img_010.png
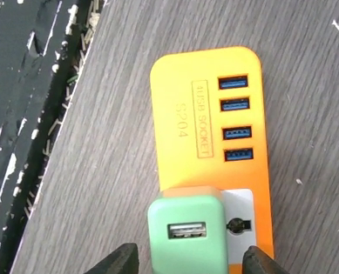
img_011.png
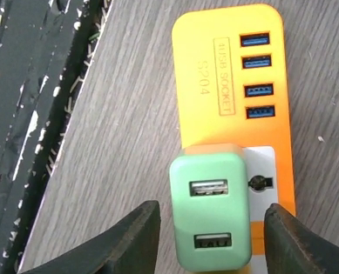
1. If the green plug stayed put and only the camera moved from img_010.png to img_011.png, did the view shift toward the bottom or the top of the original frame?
The bottom
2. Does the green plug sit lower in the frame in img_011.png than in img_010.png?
No
